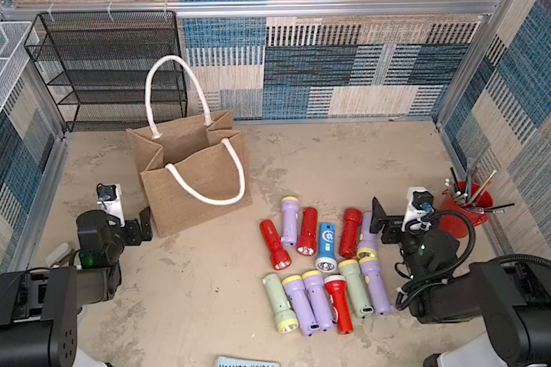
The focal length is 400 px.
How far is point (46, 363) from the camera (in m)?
0.447
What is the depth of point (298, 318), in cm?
83.5
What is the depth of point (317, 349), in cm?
82.1
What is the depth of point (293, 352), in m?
0.820
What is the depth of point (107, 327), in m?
0.857
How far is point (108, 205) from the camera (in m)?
0.820
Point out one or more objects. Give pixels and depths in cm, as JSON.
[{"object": "red flashlight lower row", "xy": [336, 285], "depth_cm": 87.1}, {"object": "blue flashlight", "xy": [326, 263], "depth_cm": 91.2}, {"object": "red flashlight", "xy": [306, 246], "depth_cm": 94.3}, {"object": "purple flashlight", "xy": [295, 286], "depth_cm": 86.9}, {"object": "purple flashlight", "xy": [314, 281], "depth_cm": 87.3}]
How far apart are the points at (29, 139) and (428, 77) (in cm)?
114.7
